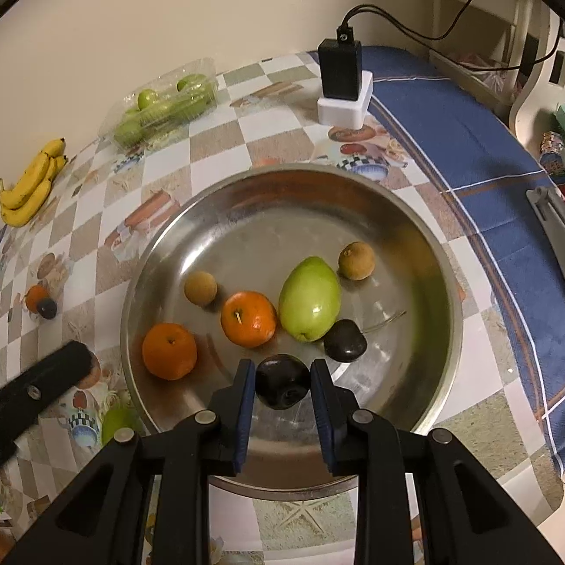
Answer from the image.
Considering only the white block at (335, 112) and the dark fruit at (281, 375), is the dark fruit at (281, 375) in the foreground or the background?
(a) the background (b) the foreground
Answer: (b) the foreground
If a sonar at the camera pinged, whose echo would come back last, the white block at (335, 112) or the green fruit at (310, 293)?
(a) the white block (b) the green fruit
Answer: (a) the white block
